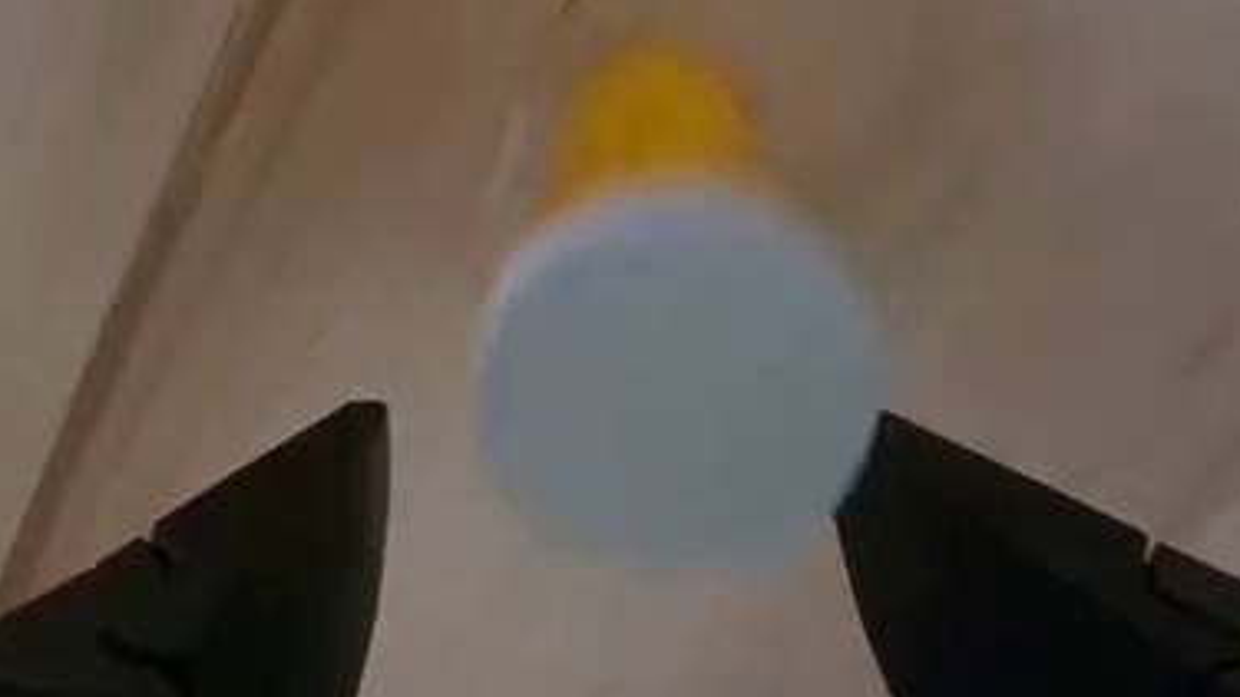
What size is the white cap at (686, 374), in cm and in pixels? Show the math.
True span ≈ 3.0 cm
Endpoints: (477, 367), (883, 381)
Span in pixels = √((883 − 477)² + (381 − 367)²) = 406 px
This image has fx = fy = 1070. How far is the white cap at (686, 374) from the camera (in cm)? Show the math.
Distance = focal length × true span ÷ span in pixels = 1070 × 3.0 ÷ 406 = 7.9 cm
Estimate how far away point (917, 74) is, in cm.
12.9
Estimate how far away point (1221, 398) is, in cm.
14.4
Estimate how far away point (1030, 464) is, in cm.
15.0
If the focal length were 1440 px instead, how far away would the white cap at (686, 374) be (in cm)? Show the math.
Distance = focal length × true span ÷ span in pixels = 1440 × 3.0 ÷ 406 = 10.6 cm
